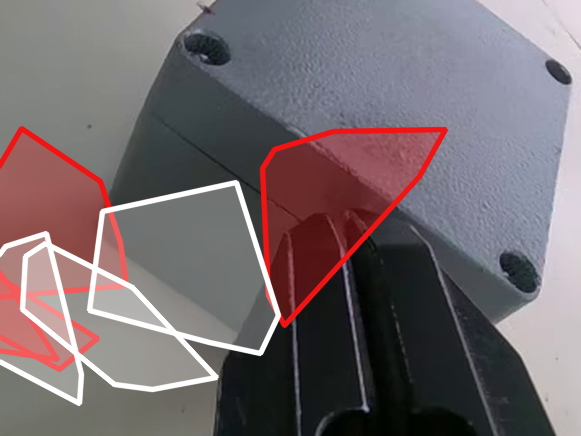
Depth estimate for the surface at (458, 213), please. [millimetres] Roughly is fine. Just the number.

104

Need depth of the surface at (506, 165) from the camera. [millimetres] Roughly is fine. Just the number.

118

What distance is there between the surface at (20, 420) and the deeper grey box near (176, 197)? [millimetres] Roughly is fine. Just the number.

48

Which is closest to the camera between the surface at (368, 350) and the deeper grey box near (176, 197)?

surface at (368, 350)

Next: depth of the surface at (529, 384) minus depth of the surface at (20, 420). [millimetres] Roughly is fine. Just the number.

-45

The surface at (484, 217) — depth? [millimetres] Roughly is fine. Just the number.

107

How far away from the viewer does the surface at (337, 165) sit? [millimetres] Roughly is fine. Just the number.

98

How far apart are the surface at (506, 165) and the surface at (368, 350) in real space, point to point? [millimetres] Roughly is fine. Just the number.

61

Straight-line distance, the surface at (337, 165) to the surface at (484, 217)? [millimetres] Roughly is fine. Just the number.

28

